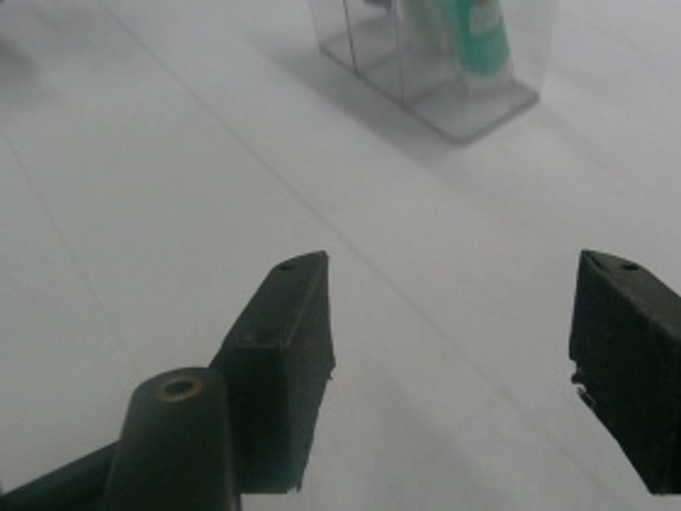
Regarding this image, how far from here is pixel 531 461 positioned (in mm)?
156

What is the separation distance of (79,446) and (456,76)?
199 millimetres

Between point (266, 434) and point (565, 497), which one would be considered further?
point (565, 497)

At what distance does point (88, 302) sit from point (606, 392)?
200mm

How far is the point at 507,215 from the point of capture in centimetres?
21.6

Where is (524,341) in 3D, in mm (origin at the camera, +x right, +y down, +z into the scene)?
(65, 30, 180)

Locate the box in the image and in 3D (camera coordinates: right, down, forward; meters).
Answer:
(434, 45), at (0.040, -0.089, 0.221)

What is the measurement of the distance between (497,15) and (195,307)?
0.167 metres

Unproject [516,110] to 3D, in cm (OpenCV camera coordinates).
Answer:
(8.8, -7.2, 25.6)

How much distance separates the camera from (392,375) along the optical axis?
7.12 inches

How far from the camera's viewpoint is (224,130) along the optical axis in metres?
0.281

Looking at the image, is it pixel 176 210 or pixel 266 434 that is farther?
pixel 176 210

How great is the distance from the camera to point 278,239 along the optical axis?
8.98 inches

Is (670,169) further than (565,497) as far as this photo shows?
Yes

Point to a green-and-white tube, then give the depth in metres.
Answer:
(473,18), 0.204 metres

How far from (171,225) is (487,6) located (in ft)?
0.530

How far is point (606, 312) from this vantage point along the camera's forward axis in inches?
3.32

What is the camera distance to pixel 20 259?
0.244 m

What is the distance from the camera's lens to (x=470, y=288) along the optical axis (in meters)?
0.197
